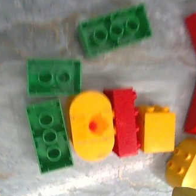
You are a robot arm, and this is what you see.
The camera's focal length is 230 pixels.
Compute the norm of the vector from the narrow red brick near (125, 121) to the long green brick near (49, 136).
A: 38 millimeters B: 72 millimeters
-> B
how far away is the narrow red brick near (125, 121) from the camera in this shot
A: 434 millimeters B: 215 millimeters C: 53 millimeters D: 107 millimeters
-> B
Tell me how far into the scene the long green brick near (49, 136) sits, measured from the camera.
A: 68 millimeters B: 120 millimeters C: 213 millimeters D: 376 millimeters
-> C
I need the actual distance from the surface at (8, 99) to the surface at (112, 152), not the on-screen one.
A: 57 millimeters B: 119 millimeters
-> B
